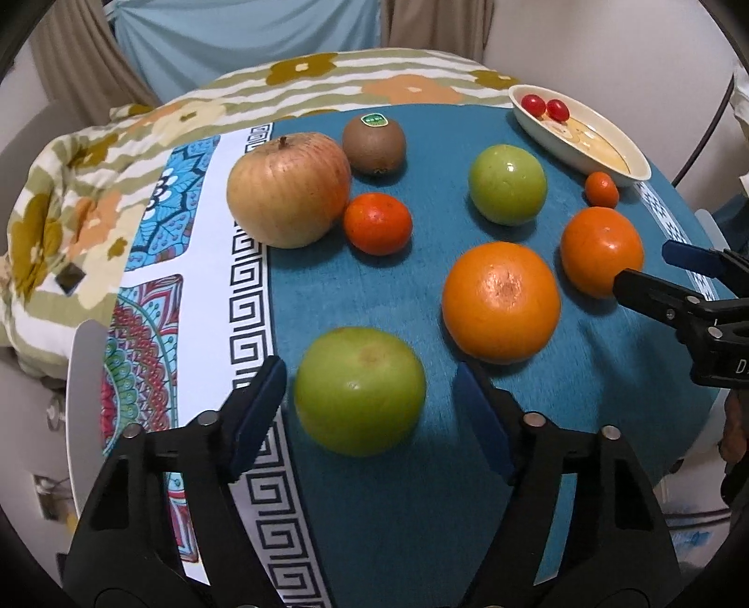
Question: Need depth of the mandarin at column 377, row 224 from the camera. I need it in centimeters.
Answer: 15.0 centimeters.

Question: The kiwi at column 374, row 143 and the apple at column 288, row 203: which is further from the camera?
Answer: That's the kiwi.

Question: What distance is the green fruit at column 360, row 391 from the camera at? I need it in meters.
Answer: Depth: 0.090 meters.

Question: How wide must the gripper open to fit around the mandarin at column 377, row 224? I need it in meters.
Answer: The mandarin at column 377, row 224: about 0.039 meters.

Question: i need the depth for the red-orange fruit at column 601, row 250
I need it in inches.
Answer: It's roughly 4.9 inches from the lens.

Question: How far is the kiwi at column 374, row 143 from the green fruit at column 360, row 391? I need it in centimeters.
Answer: Estimated: 16.6 centimeters.

